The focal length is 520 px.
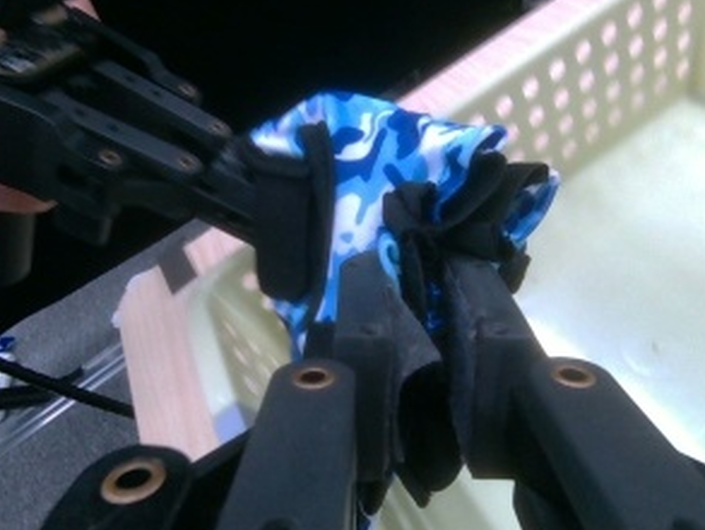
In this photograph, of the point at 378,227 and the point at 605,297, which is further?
the point at 605,297

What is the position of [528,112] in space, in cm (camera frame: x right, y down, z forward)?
(8.2, -7.1, 24.0)

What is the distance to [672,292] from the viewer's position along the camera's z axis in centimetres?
22.2

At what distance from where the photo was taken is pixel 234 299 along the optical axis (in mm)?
224

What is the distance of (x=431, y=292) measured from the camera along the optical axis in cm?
9.3

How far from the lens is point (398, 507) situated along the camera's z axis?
0.705ft

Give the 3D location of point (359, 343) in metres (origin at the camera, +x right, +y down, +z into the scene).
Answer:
(0.001, 0.011, 0.072)

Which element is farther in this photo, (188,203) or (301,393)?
(188,203)

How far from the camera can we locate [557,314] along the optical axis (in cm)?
23.7

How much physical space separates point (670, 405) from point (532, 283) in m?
0.078

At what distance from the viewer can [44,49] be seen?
16.3cm

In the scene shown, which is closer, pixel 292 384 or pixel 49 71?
pixel 292 384

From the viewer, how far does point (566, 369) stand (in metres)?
0.069

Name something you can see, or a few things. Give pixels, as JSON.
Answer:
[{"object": "cloth", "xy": [371, 150]}]

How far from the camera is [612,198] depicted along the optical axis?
261 mm

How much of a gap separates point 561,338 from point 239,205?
0.151 metres

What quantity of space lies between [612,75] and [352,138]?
18.0 centimetres

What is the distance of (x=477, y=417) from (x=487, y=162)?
0.044 meters
